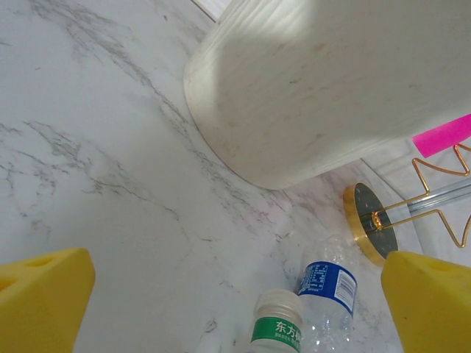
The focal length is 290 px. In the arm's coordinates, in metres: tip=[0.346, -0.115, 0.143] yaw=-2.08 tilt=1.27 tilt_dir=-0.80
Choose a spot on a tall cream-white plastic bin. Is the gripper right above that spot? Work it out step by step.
Tall cream-white plastic bin: pixel (302, 86)
Going straight down, the gripper lands at: (88, 316)
Gap right in the image ≈ 0.074 m
Gap up in the image ≈ 0.169 m
Image right, in the arm's axes = (cos(yaw), sin(yaw)) = (cos(-2.08), sin(-2.08)) = (-0.487, -0.873)
Image up, in the arm's axes = (-sin(yaw), cos(yaw)) = (0.873, -0.487)
Move = gap right × image right + gap up × image up = 0.074 × (-0.487, -0.873) + 0.169 × (0.873, -0.487) = (0.111, -0.147) m
New position = tip + move = (0.346, -0.115) + (0.111, -0.147) = (0.457, -0.262) m
Length of the move = √(0.111² + (-0.147)²) = 0.184 m
Lined up (within 0.02 m)? 0.184 ≥ 0.02, so no
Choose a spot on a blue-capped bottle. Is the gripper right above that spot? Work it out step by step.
Blue-capped bottle: pixel (327, 287)
Going straight down, the gripper lands at: (88, 316)
Gap right in the image ≈ 0.198 m
Gap up in the image ≈ 0.048 m
Image right, in the arm's axes = (cos(yaw), sin(yaw)) = (cos(-2.08), sin(-2.08)) = (-0.487, -0.873)
Image up, in the arm's axes = (-sin(yaw), cos(yaw)) = (0.873, -0.487)
Move = gap right × image right + gap up × image up = 0.198 × (-0.487, -0.873) + 0.048 × (0.873, -0.487) = (-0.055, -0.196) m
New position = tip + move = (0.346, -0.115) + (-0.055, -0.196) = (0.291, -0.311) m
Length of the move = √((-0.055)² + (-0.196)²) = 0.204 m
Lined up (within 0.02 m)? 0.204 ≥ 0.02, so no
